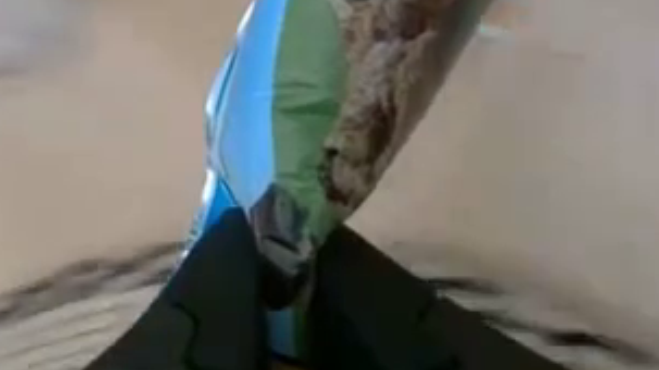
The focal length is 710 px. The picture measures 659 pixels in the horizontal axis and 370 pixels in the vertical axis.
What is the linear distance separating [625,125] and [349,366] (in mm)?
110

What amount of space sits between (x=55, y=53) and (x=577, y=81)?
0.526 ft

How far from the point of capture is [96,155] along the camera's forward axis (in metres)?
0.22

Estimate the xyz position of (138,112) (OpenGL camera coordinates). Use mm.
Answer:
(-59, 22, -211)

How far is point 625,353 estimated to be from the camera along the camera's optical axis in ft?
0.53

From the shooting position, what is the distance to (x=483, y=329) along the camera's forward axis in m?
0.07

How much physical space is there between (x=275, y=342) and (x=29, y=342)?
16.1 cm

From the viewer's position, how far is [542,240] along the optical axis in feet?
0.55

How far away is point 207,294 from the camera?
2.91 inches

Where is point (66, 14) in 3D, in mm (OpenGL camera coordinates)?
(-90, 58, -225)

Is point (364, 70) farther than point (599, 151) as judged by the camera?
No

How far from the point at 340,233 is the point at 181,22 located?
0.442ft

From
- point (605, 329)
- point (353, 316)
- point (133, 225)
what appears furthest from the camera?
point (133, 225)

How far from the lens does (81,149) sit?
8.59 inches

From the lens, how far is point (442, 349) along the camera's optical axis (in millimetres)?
67

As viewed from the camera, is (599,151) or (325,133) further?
(599,151)

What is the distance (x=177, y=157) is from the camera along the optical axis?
0.671 ft
